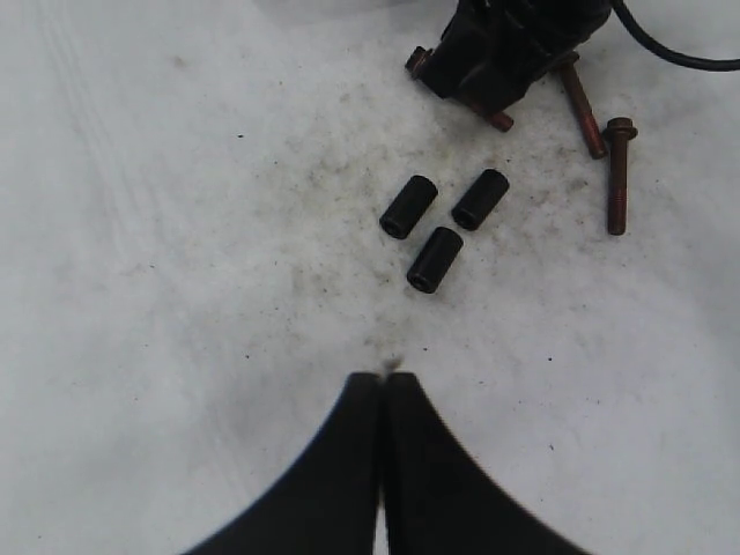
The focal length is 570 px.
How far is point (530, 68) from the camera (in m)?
0.297
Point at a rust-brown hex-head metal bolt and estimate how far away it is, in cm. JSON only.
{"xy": [620, 132], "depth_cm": 35.3}
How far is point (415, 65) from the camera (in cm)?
33.1
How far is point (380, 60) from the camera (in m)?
0.345
